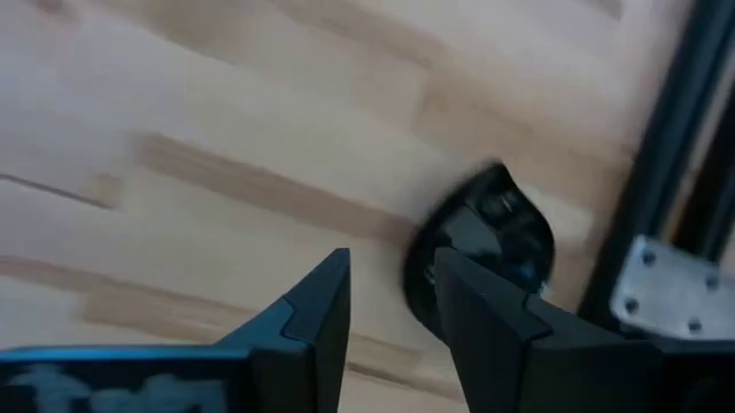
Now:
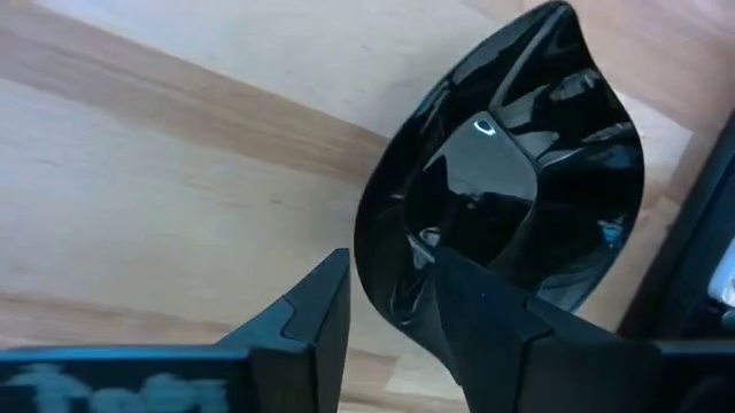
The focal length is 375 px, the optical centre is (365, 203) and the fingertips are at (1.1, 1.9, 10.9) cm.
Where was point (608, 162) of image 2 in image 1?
[532, 246]
